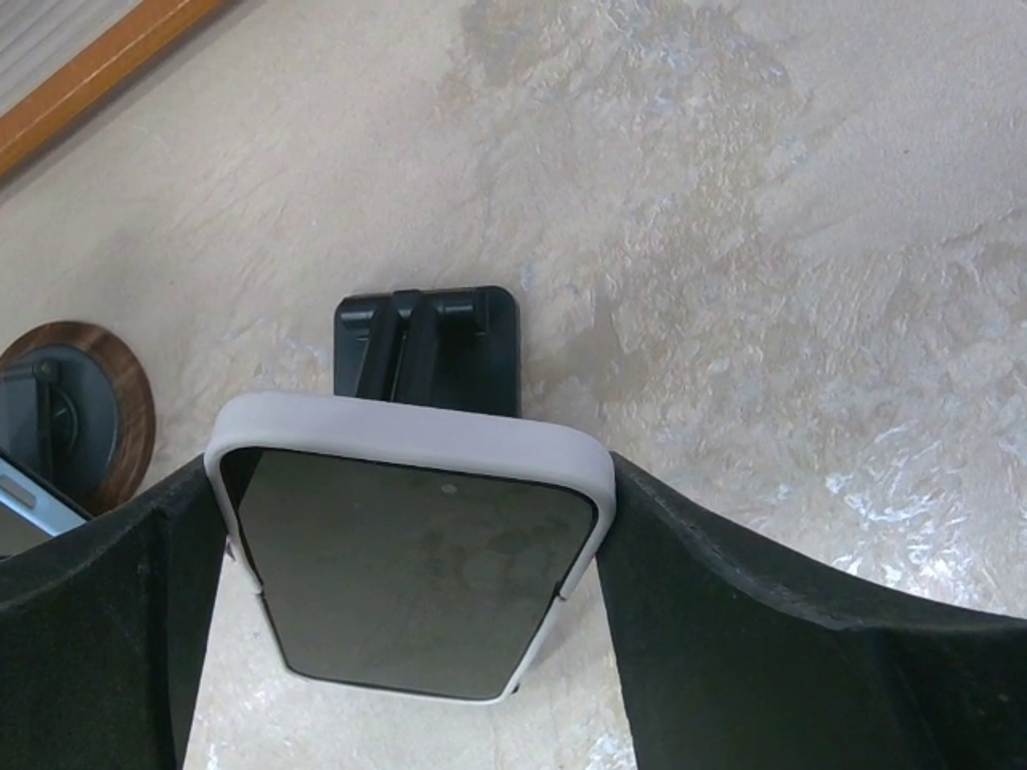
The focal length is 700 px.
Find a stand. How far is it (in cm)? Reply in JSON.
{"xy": [427, 340], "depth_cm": 23.0}
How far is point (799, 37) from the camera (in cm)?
23.4
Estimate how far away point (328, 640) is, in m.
0.195
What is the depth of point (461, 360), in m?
0.251
